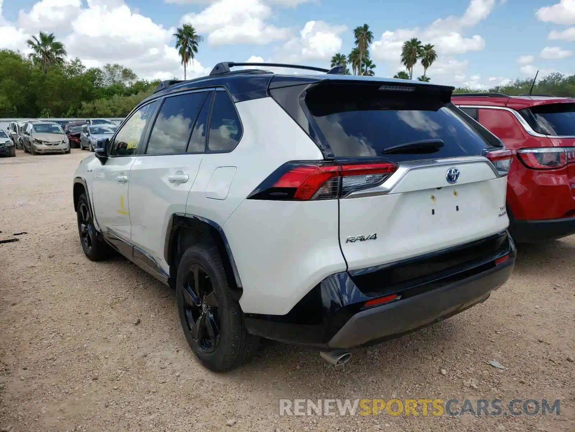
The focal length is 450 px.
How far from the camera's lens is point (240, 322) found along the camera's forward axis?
2596mm

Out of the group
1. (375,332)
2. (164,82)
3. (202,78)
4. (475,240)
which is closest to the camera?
(375,332)

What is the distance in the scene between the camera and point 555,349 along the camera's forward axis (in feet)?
10.5

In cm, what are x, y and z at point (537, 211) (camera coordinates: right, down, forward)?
(245, -4, 439)

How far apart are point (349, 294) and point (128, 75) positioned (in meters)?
83.7

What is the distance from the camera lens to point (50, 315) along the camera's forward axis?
3.88 metres

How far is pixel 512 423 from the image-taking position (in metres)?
2.45

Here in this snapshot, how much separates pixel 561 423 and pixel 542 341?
3.20ft

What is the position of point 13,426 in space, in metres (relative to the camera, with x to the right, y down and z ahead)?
(-1.53, 1.17, 2.51)

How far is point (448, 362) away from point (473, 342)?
0.38 m

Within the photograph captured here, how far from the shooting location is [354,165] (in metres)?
2.16

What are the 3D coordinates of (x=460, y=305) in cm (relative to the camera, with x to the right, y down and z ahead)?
(99, 51, 257)

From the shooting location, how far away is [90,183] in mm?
4797

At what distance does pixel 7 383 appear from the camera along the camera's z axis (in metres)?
2.89

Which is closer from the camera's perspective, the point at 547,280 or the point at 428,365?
the point at 428,365

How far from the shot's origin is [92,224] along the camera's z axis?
4.99m

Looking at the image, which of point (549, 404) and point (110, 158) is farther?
point (110, 158)

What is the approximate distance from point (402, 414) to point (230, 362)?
1.05 meters

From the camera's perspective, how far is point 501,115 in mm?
4766

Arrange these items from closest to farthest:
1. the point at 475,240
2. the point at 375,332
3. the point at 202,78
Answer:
the point at 375,332 → the point at 475,240 → the point at 202,78

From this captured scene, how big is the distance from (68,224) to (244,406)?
18.9ft

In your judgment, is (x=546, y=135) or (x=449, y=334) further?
(x=546, y=135)

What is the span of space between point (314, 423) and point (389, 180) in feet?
4.59
